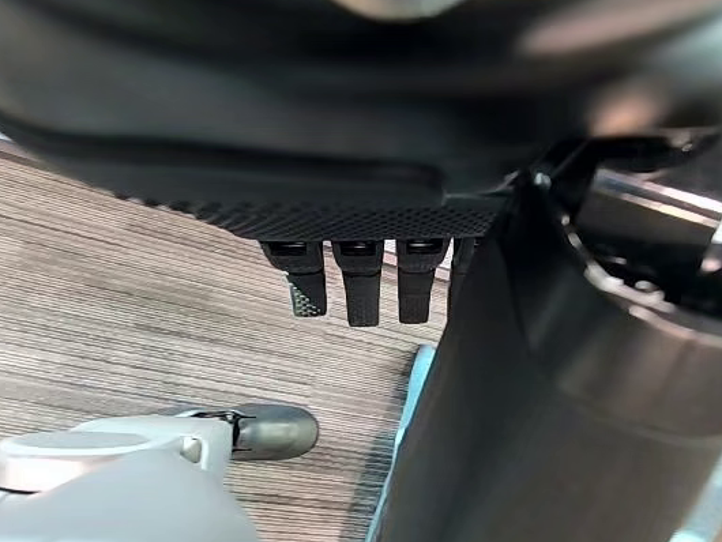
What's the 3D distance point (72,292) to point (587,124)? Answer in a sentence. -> The 3D distance between point (72,292) and point (587,124) comes to 61.3 cm.
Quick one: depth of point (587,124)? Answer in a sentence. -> Along the camera's viewing axis, point (587,124) is 5.2 cm out.
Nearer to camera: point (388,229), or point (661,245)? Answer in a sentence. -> Depth-wise, of point (388,229) and point (661,245), the nearer is point (661,245).
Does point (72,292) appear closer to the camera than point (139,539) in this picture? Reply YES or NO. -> NO
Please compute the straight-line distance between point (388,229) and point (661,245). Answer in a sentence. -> distance from point (388,229) to point (661,245) is roughly 5.0 cm
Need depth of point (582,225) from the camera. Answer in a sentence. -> Seen from the camera, point (582,225) lies at a depth of 5.8 cm.
